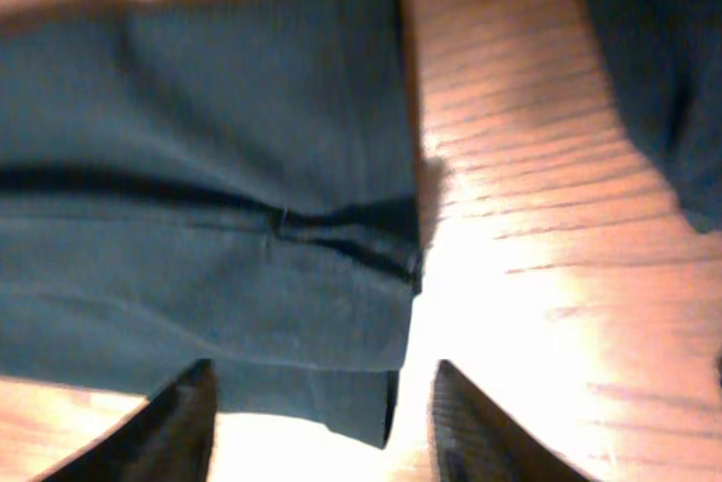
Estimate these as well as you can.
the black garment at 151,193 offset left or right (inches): left by 2.6
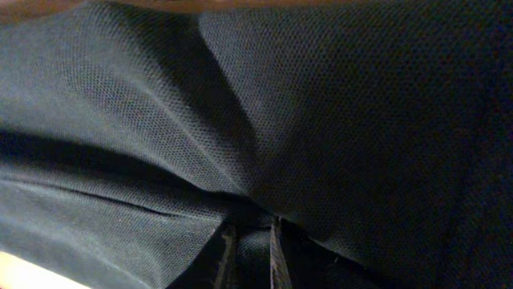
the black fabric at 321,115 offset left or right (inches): right by 0.7
